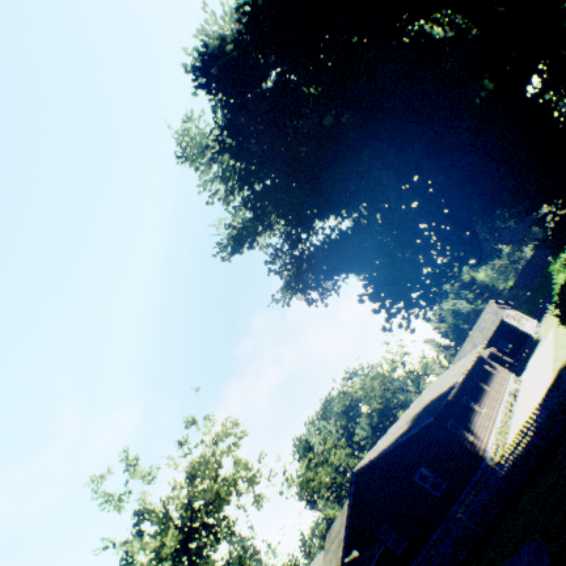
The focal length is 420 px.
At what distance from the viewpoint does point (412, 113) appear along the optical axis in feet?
79.4

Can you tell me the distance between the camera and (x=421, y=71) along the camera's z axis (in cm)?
2230

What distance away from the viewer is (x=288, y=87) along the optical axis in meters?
22.9

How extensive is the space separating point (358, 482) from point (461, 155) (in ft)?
68.9

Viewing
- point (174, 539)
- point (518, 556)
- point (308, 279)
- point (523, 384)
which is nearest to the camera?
point (518, 556)

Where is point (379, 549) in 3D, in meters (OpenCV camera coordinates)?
(3.20, 8.82, 13.63)

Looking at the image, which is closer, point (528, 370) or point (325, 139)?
point (325, 139)

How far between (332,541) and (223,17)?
36007mm

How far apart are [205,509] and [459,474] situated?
18042 mm

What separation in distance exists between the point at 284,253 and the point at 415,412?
591 inches

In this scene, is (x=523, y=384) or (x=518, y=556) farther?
(x=523, y=384)

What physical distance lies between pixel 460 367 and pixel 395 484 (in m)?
14.3

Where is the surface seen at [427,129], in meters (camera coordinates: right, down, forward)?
(7.76, -8.23, 22.46)

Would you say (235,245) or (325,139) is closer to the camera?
(325,139)

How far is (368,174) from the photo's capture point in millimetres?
24941

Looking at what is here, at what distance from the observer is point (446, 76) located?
20.7 metres

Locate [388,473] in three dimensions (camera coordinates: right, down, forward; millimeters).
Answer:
(6549, 11802, 25594)

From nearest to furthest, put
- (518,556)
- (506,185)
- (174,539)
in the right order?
(518,556), (506,185), (174,539)

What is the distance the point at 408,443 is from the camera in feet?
81.2

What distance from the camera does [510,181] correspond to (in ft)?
67.7

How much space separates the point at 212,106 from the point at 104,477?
22836 mm

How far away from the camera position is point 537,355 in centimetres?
3914

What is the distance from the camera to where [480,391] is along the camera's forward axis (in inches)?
1281
